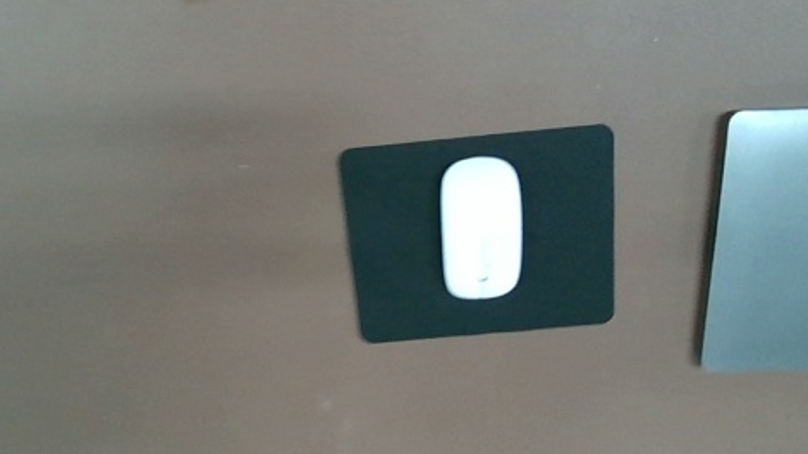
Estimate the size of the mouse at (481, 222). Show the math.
Real size ≈ 11.1 cm
Endpoints: (481, 157), (481, 298)
Size in pixels = 298 − 157 = 141 px
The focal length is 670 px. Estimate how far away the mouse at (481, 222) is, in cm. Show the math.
Depth = focal length × real size / size in pixels = 670 × 11.1 / 141 = 52.7 cm
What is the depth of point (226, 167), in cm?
50.8
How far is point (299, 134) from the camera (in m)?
0.499
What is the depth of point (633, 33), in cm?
46.9
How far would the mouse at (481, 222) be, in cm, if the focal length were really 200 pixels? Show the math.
Depth = focal length × real size / size in pixels = 200 × 11.1 / 141 = 15.7 cm
